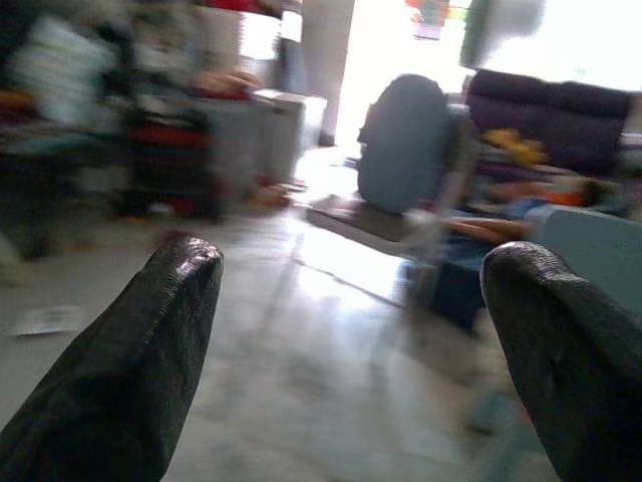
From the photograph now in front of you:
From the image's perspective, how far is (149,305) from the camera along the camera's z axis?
0.218ft

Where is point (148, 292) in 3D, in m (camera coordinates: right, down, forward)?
(-0.030, 0.009, 0.069)

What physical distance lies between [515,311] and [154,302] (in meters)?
0.070

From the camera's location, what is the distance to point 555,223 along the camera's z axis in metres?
0.909

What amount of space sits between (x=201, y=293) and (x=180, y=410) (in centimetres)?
2.2

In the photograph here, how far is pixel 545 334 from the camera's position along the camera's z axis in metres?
0.075

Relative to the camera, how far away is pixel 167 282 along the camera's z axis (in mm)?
73

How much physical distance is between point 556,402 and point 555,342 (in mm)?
11

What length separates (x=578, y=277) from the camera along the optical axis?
0.249 feet

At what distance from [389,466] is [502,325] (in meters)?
0.987

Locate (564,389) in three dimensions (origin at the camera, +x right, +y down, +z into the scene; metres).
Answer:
(0.041, 0.025, 0.070)

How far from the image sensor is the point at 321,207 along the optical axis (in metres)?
1.164

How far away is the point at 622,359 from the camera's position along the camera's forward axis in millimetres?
58

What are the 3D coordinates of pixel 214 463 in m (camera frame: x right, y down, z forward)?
(-0.244, 0.484, 0.894)

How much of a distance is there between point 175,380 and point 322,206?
1111 mm

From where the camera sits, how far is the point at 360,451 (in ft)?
3.157

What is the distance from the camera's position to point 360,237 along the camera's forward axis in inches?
42.63
